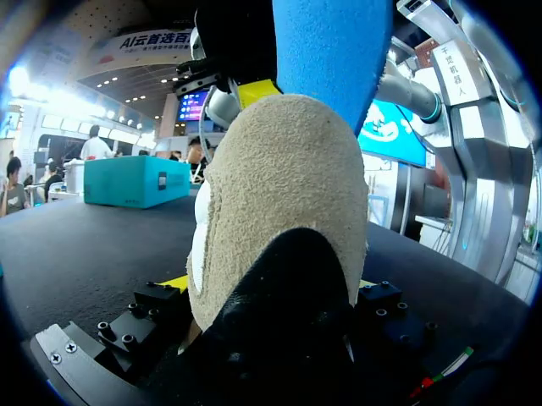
Query: Could you check which is nearer to the camera, point (390,224) or point (267,263)?
Result: Between point (267,263) and point (390,224), the nearer to the camera turns out to be point (267,263).
Query: Which is more close to camera, point (165,74) or point (152,161)?
Result: Point (165,74) and point (152,161) differ in depth, and the closer of them is point (152,161).
Query: how far away is point (152,108) from the camera in this shot
Result: From the look of it, point (152,108) is 17.0 feet from the camera.
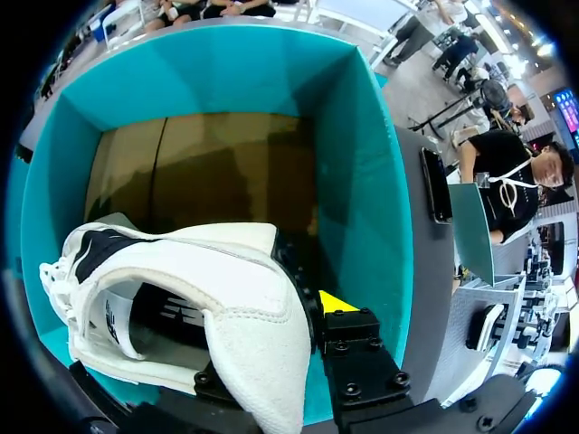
Query: Could you check which is nearer to the camera, the white shoe seen at (181,280) or point (313,82)?
Result: Between point (313,82) and the white shoe seen at (181,280), the nearer to the camera turns out to be the white shoe seen at (181,280).
Query: Which is more close to camera, point (374,374) or point (244,95)?
Result: Point (374,374) and point (244,95) differ in depth, and the closer of them is point (374,374).
Query: how far away is point (362,339) from the camera in this shot
Result: From the look of it, point (362,339) is 0.2 feet from the camera.
